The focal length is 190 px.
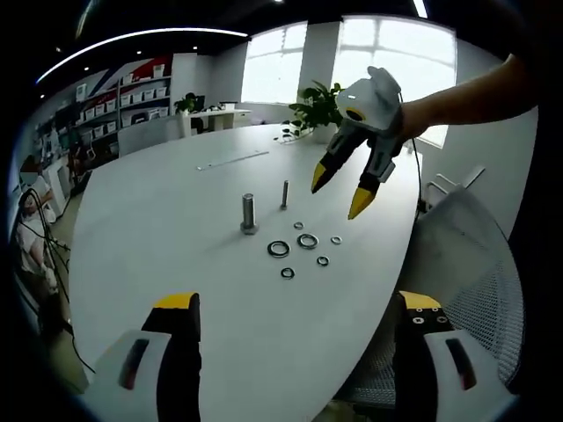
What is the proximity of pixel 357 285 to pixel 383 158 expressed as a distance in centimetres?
17.8

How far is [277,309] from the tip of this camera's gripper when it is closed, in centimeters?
10.3

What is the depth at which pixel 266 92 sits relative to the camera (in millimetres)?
3145

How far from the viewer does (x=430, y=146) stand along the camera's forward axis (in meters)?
1.778

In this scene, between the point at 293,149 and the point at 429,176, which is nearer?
the point at 293,149

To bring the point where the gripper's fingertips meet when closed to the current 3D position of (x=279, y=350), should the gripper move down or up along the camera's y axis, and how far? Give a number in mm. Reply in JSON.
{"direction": "down", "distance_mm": 85}

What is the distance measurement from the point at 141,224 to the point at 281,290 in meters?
0.305

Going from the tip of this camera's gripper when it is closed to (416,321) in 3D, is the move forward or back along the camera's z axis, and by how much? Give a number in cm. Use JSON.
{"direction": "back", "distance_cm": 5.0}

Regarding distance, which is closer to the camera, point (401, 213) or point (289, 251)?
point (289, 251)

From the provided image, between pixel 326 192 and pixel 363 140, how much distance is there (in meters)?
0.227

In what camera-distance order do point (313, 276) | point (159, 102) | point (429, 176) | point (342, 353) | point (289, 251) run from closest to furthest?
1. point (342, 353)
2. point (313, 276)
3. point (289, 251)
4. point (429, 176)
5. point (159, 102)

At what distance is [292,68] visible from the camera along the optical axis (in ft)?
8.517

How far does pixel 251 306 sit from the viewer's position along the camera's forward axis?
200 millimetres

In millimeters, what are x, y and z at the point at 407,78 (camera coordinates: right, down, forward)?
(1548, -1812, 1601)

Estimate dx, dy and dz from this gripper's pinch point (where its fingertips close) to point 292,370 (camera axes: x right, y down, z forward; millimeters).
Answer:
(-2, 99, 24)

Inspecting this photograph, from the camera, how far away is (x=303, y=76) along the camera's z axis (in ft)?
8.248

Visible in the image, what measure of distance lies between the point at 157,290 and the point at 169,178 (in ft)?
1.259

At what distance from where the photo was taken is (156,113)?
10.237ft

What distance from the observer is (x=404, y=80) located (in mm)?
1645

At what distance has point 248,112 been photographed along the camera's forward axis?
3098mm

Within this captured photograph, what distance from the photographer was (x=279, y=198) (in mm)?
414

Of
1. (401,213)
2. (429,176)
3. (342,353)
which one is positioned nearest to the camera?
(342,353)

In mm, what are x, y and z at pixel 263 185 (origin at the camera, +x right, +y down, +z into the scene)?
(-71, -76, 465)

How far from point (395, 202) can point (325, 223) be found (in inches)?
10.54

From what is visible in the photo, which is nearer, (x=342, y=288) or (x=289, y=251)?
(x=342, y=288)

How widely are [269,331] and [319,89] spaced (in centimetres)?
105.4

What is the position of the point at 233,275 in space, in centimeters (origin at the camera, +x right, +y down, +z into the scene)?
(-7.8, 8.3, 23.4)
